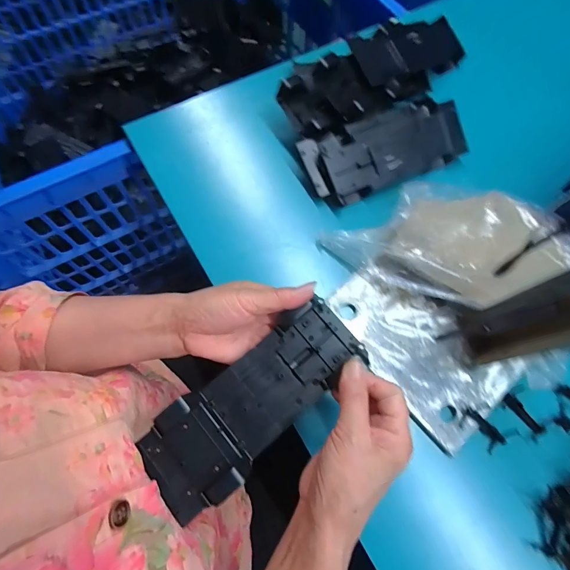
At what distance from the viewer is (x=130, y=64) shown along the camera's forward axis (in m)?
0.82

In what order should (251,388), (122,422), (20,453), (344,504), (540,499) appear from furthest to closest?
1. (540,499)
2. (251,388)
3. (122,422)
4. (344,504)
5. (20,453)

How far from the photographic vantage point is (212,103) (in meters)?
0.47

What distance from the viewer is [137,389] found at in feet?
1.05

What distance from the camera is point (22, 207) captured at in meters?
0.47

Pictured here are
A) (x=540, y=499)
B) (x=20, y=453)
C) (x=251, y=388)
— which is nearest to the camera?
(x=20, y=453)

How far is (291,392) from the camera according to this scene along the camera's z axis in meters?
0.28

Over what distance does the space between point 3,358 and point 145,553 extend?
0.18 metres

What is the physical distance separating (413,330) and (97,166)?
45.8 cm

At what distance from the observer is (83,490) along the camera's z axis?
0.672 feet

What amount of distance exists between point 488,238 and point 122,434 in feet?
1.32

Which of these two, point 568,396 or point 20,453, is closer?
point 20,453

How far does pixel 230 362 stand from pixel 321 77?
0.38 meters

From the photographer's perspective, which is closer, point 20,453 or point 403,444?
point 20,453

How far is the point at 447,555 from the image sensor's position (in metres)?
0.32

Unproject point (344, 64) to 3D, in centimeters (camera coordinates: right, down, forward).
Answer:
(7.7, -28.4, 44.3)

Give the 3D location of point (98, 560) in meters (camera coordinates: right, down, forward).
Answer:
(-0.103, 0.152, 0.190)

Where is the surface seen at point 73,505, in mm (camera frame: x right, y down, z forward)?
(-119, 125, 195)

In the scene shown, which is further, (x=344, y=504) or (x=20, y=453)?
(x=344, y=504)

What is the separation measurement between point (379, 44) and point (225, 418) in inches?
19.88

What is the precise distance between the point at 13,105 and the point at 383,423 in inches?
43.94

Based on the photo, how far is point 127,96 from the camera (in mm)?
801

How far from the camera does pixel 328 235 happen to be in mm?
408
